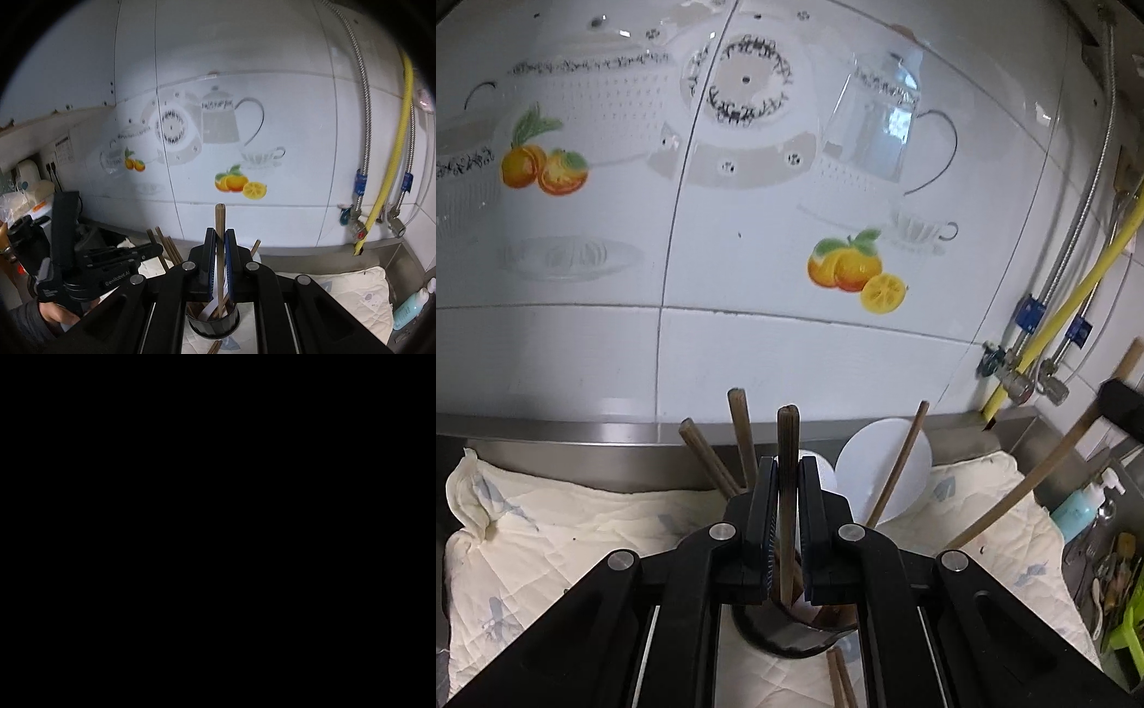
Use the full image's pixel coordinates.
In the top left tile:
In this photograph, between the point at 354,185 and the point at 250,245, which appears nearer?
the point at 354,185

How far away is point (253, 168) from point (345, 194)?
201mm

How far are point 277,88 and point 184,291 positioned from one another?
0.29 meters

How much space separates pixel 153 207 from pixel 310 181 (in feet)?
1.17

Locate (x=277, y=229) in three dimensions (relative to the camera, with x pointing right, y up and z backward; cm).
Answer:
(12.5, -9.0, -33.6)

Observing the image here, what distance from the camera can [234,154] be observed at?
0.967 feet

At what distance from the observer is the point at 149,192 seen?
0.38 m

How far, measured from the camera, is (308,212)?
0.994 ft

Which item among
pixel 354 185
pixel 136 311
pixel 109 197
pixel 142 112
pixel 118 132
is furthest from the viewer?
pixel 109 197

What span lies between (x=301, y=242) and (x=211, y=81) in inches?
14.96

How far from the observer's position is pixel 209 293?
0.07 meters

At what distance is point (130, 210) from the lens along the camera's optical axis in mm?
424

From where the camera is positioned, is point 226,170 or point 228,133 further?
point 226,170

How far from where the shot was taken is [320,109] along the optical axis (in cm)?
22.2

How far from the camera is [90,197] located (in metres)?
0.46

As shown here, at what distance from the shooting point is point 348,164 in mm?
243

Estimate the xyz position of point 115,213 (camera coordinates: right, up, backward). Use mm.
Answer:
(-331, -83, -454)
